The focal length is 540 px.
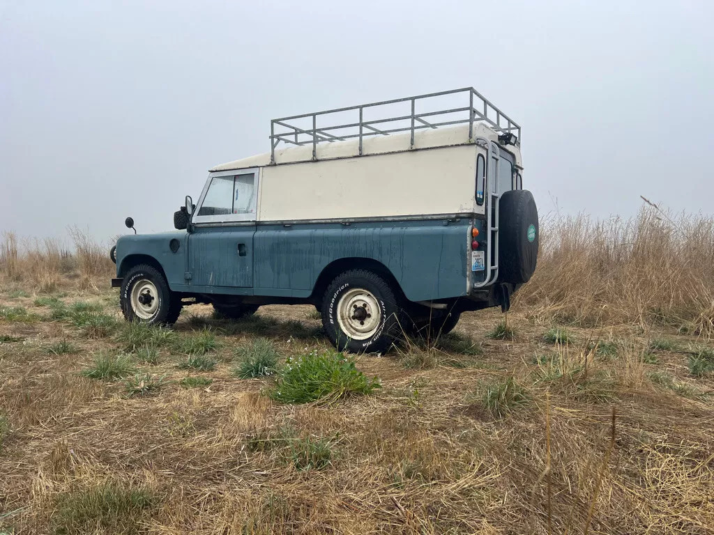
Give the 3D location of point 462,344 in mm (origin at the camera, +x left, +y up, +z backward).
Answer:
(-1220, -890, -6184)

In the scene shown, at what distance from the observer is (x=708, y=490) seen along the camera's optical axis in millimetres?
2492

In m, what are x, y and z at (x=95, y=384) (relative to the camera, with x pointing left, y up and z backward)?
(2.05, -0.92, -4.19)

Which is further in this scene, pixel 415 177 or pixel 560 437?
pixel 415 177

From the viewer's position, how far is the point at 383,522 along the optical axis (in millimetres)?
2260

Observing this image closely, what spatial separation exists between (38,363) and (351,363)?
320cm

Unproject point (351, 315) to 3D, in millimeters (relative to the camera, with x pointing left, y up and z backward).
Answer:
(64, -521, -5758)

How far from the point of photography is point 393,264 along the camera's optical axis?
5.41 metres

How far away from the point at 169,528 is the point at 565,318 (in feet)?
24.0

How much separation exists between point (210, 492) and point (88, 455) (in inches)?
34.6

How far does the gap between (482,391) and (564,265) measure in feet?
21.2

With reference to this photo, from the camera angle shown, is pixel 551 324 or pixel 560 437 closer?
pixel 560 437

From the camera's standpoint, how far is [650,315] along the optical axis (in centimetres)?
775

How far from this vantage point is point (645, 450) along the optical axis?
9.29 feet

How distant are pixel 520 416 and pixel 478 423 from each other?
266 mm

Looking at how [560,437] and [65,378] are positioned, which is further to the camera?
[65,378]

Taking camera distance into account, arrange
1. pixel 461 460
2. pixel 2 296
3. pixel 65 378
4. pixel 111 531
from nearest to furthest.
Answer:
1. pixel 111 531
2. pixel 461 460
3. pixel 65 378
4. pixel 2 296

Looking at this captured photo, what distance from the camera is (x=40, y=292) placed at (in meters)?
12.8

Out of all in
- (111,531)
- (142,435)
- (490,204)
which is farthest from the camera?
(490,204)

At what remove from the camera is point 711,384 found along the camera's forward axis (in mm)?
4535

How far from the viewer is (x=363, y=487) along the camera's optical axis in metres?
2.52

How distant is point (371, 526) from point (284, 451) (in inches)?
31.7

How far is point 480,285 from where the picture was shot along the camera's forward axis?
522cm
